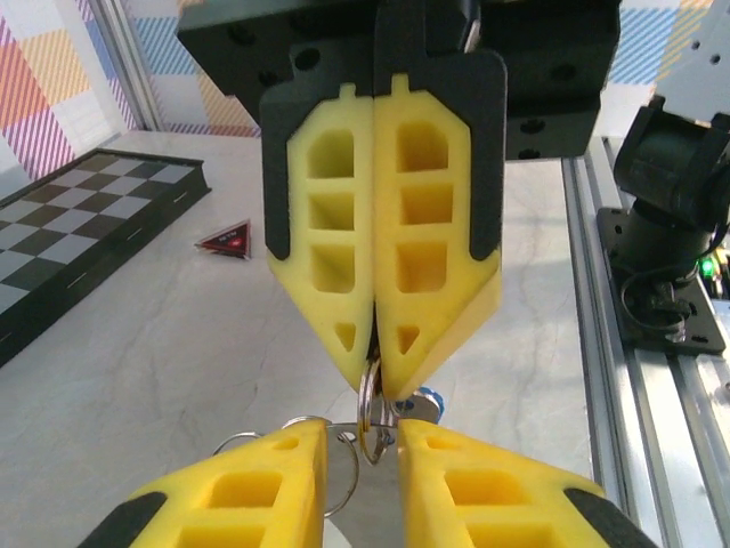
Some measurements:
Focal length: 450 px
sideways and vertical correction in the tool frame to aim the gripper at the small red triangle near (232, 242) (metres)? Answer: Move the gripper 0.135 metres left and 0.106 metres down.
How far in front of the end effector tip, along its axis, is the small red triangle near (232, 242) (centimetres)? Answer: Approximately 37.8 centimetres.
